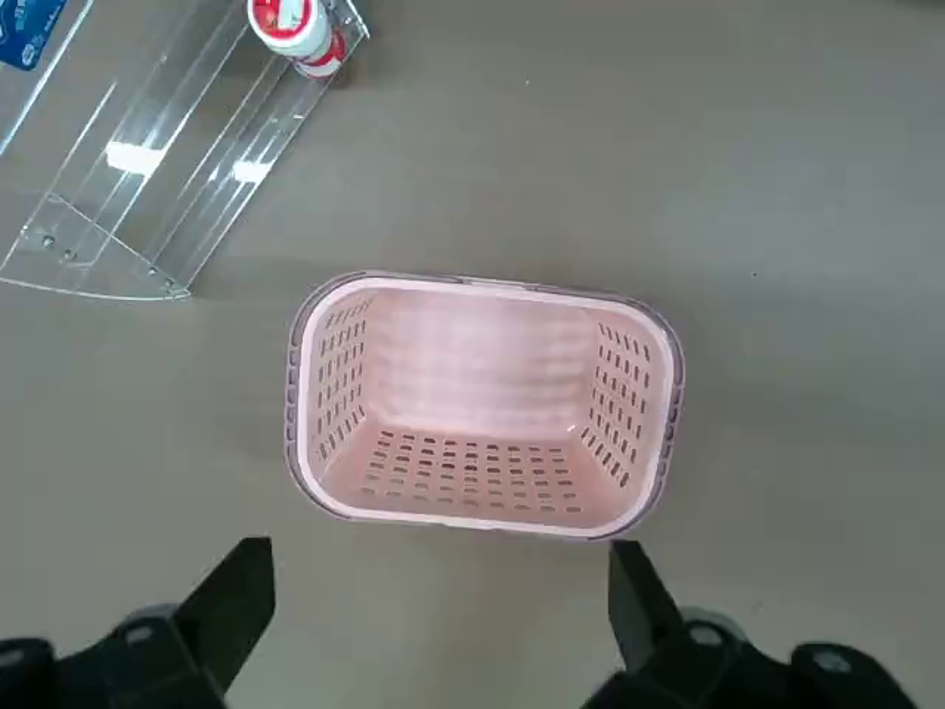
### vertical distance from gripper axis to the white-and-red container at (293, 28) (gripper frame)?
Should be 0.265 metres up.

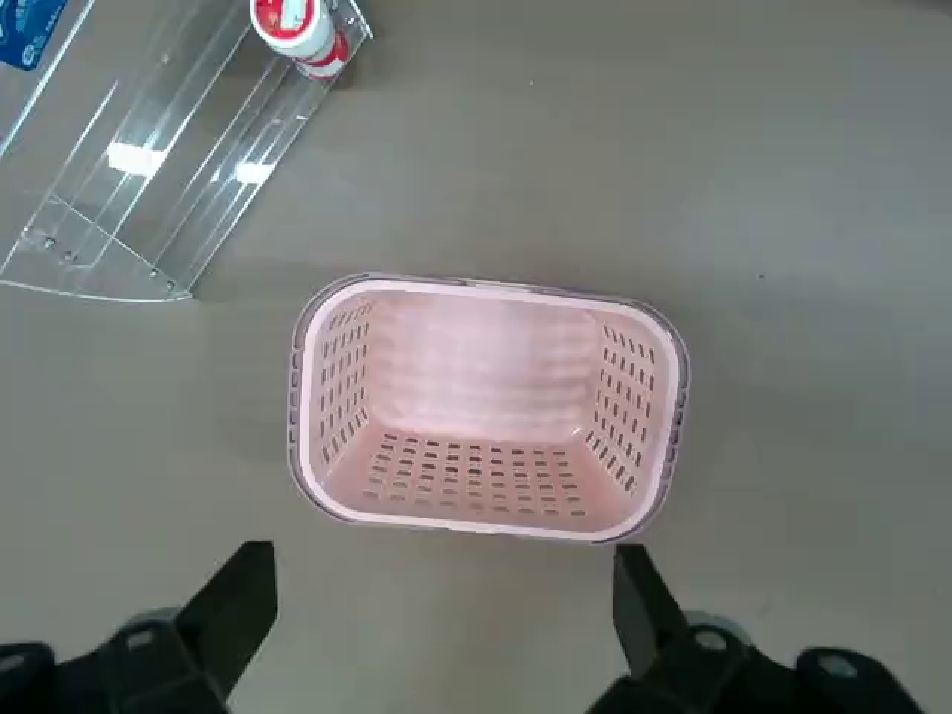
### vertical distance from gripper axis to the blue snack packet (gripper frame)?
Should be 0.219 metres up.

